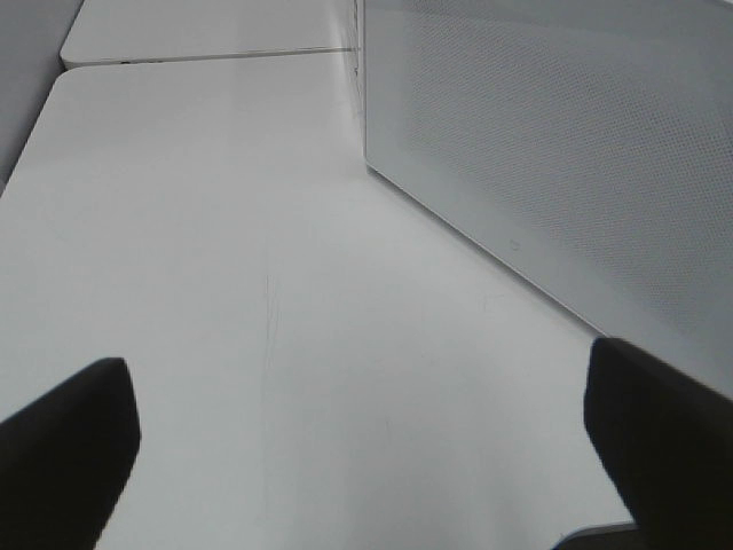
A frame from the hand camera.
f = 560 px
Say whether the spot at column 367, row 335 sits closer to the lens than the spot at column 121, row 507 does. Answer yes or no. no
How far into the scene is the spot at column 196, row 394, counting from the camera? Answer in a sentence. The estimated depth of the spot at column 196, row 394 from the camera is 399 millimetres.
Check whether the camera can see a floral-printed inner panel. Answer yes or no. no
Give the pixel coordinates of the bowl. I can't find the bowl in this picture.
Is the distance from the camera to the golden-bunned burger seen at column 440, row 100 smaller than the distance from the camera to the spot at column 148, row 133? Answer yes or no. The camera can't see the golden-bunned burger from here.
